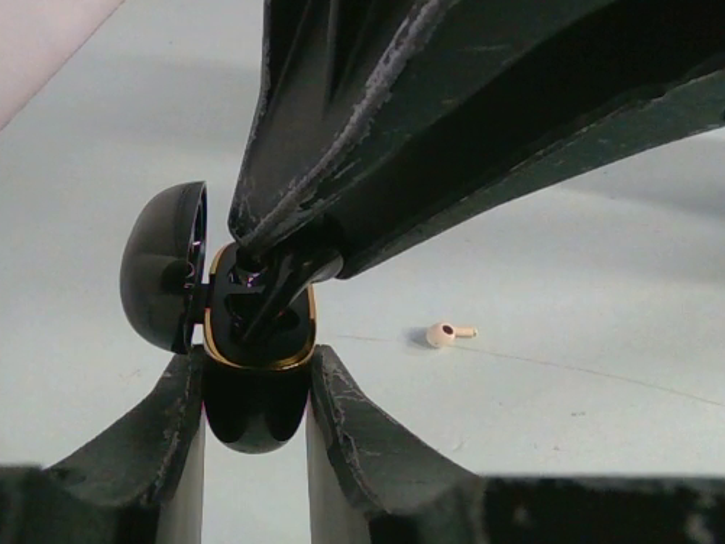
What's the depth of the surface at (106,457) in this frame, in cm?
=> It's about 7.7 centimeters away.
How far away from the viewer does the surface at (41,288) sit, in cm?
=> Looks like 42.8 centimeters.
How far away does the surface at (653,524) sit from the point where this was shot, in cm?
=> Its depth is about 3.8 centimeters.
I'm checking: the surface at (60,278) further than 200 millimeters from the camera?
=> Yes.
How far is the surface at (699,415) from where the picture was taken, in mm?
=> 372 millimeters, roughly.
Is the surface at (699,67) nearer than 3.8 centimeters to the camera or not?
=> No.
